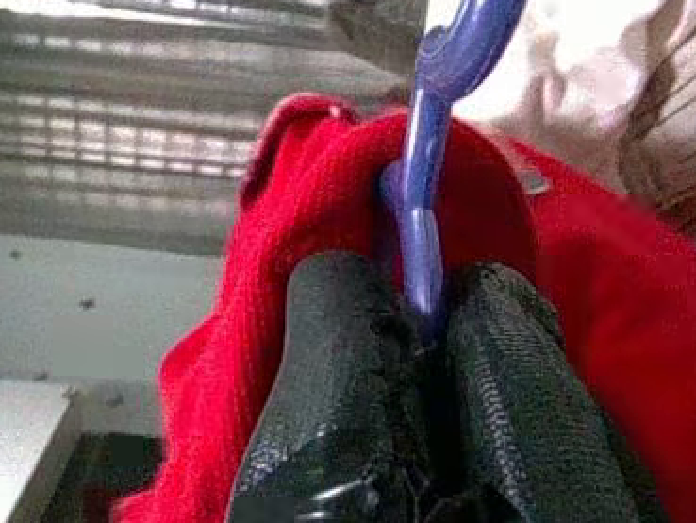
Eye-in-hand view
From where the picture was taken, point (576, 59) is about 24.9 centimetres away.
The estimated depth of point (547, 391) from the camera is 6.8 centimetres.
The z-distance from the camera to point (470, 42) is 7.2 centimetres.
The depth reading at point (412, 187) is 9.3 centimetres.
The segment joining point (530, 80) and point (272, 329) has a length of 19.8 centimetres.
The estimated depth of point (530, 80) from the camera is 26.3 centimetres.
